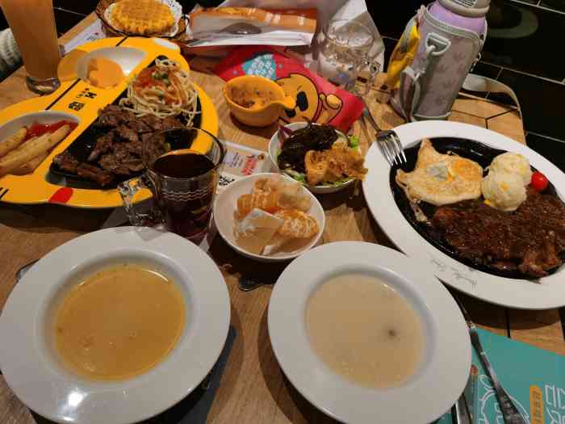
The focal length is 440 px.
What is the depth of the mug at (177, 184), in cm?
46.9
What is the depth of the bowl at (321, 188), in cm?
57.8
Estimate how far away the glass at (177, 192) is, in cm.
46.9
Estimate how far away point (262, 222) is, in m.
0.479
